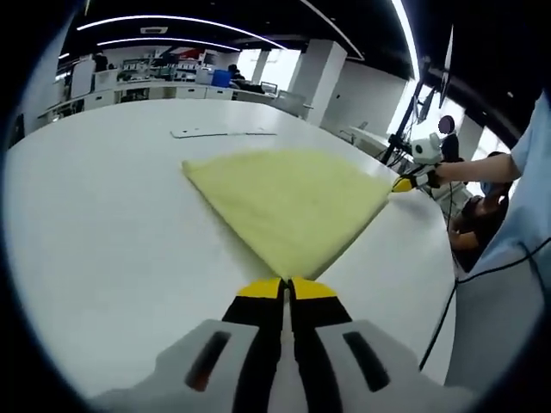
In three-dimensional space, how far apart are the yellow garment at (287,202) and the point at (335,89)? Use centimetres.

That's roughly 540 centimetres.

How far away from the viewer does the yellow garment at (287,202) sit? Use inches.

Looks like 9 inches.

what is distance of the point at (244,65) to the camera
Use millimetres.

That's 5401 millimetres.

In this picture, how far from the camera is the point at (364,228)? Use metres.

The point at (364,228) sits about 0.24 metres away.

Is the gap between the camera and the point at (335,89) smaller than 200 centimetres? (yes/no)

No

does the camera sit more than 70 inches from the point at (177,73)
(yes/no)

Yes

